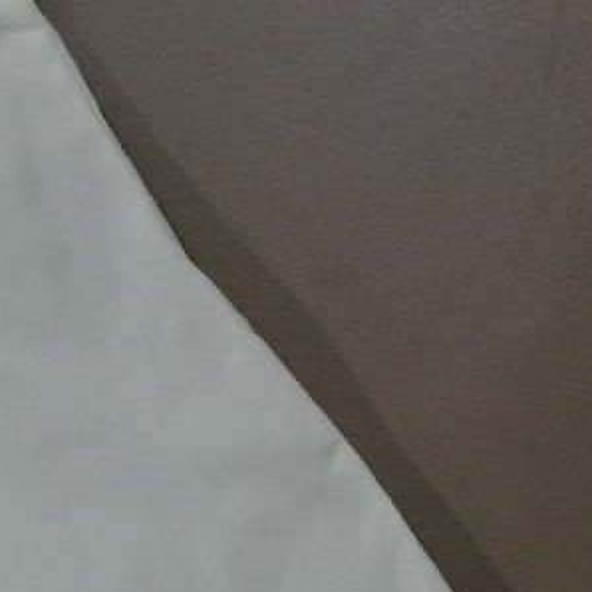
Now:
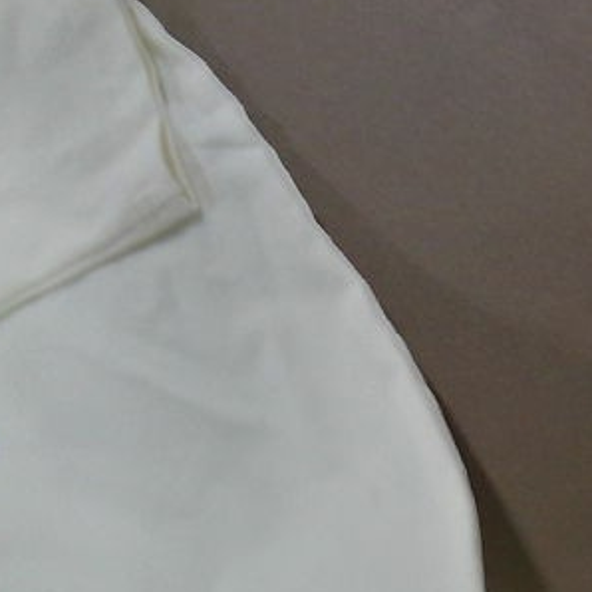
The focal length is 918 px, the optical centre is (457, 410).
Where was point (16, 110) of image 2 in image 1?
out of view
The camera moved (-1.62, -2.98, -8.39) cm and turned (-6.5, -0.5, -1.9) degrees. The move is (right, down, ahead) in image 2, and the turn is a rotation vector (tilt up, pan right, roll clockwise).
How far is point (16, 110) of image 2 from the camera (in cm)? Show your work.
Match in image 1: out of view, so can't triangulate
Depth: about 34.4 cm
